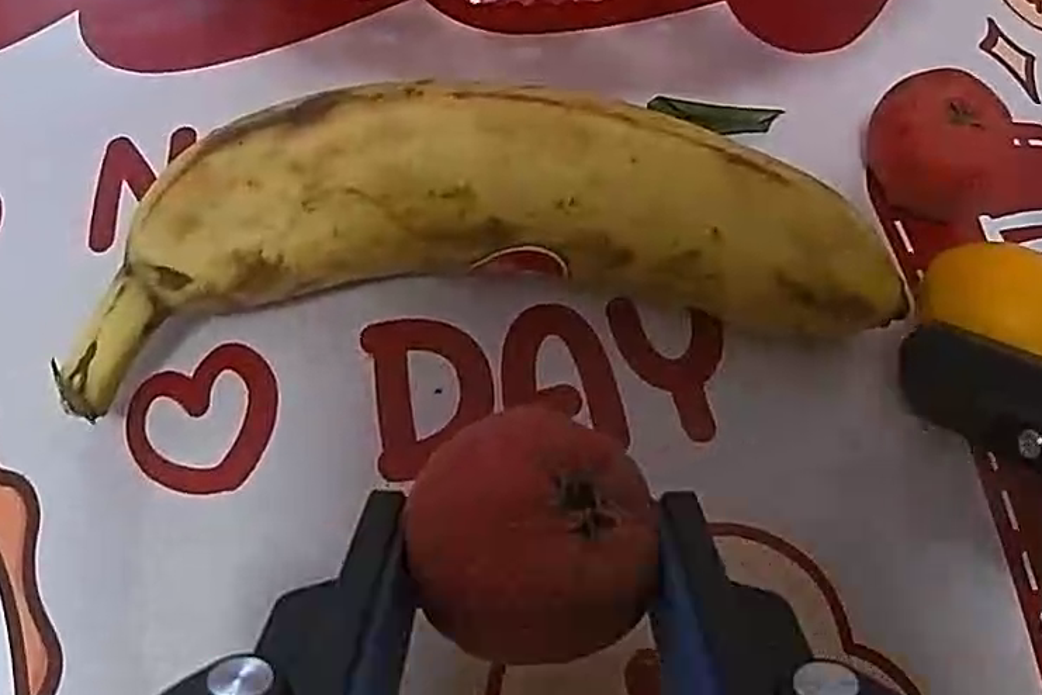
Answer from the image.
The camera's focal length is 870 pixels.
Is the dark red fruit at (x=532, y=535) too wide to go between the gripper's fingers at their full opening of 7cm?
(1) No
(2) Yes
1
Is the small orange at (x=1003, y=300) down or up from the dark red fruit at (x=532, y=535) as it appears in the image?
(1) down
(2) up
2
With respect to the picture, does the banana at (x=511, y=211) head down or up to reach the dark red fruit at (x=532, y=535)?
(1) up
(2) down
2
Measured from the camera, is the banana at (x=511, y=211) closer or farther than the dark red fruit at (x=532, y=535)?
(1) closer
(2) farther
2
So to get the dark red fruit at (x=532, y=535) to the small orange at (x=1003, y=300), are we moving it closer to the camera or farther from the camera?
(1) closer
(2) farther
2
